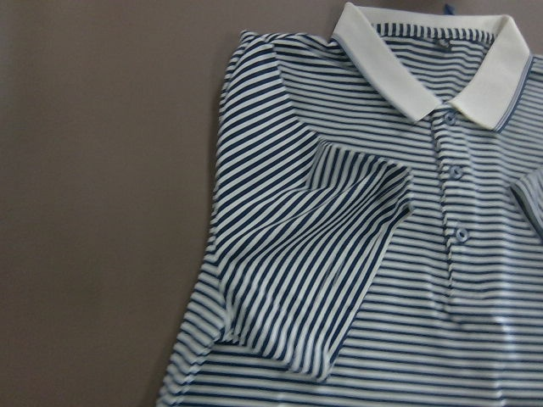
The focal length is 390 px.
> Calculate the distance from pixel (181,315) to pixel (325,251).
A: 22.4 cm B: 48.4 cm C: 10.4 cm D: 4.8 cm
C: 10.4 cm
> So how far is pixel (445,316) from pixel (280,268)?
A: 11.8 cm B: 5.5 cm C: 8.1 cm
A: 11.8 cm
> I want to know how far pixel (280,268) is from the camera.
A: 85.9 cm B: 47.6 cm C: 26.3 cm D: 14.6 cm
C: 26.3 cm
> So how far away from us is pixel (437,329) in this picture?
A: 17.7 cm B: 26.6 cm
B: 26.6 cm
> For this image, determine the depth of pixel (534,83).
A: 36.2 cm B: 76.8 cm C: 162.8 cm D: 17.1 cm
A: 36.2 cm
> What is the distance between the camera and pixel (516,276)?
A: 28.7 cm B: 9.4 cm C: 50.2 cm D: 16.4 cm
A: 28.7 cm
